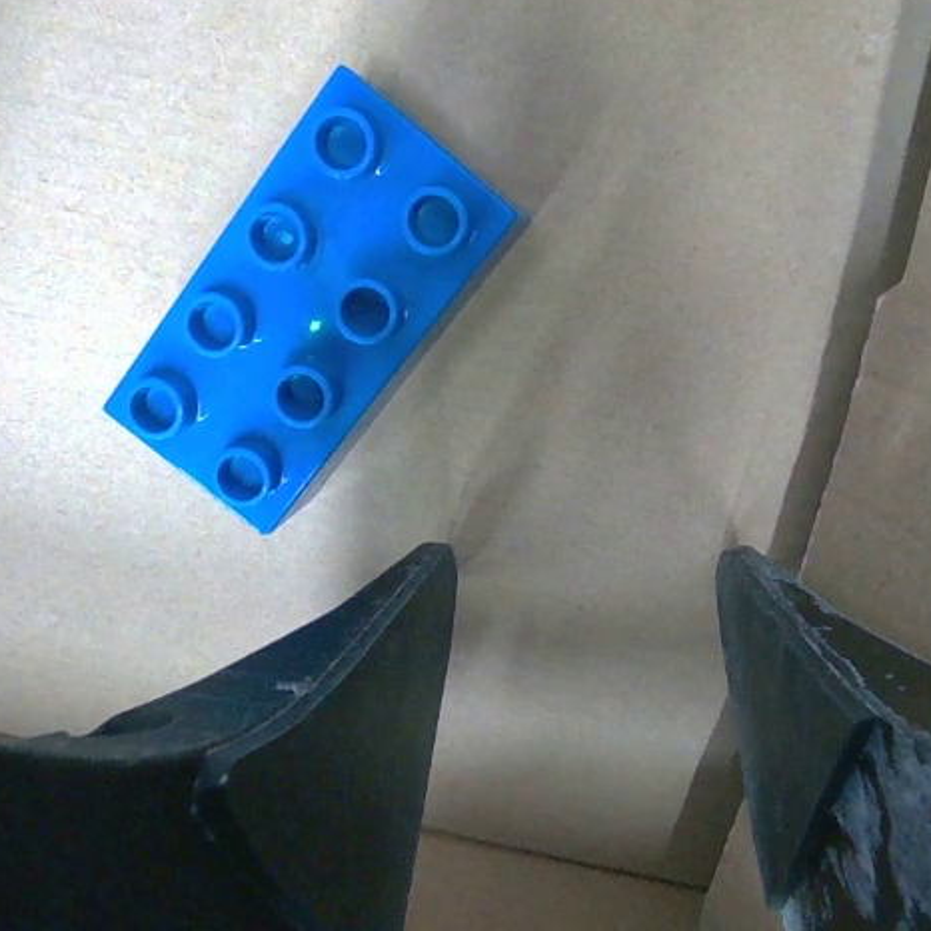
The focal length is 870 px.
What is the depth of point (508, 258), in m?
0.142
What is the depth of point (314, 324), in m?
0.130
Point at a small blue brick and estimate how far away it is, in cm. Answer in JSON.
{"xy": [366, 232], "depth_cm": 12.7}
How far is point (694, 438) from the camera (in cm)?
14.9
